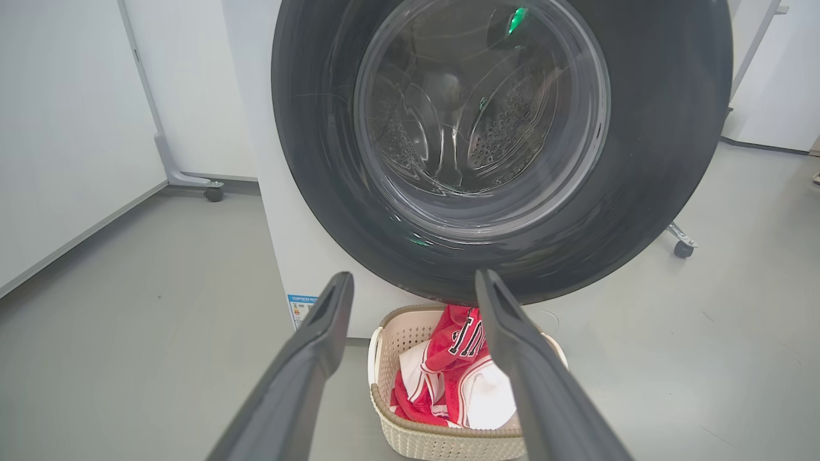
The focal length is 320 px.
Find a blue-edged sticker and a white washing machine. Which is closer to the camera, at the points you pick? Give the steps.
Blue-edged sticker: pixel (300, 303), depth ≈ 57.7 cm
White washing machine: pixel (380, 90), depth ≈ 41.3 cm
Compare the depths: 41.3 < 57.7
Closer: white washing machine
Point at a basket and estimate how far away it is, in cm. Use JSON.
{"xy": [419, 440], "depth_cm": 37.4}
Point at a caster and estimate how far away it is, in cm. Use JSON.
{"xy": [214, 191], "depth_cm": 110.3}
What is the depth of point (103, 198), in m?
0.786
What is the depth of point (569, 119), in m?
0.400
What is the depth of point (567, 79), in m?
0.382
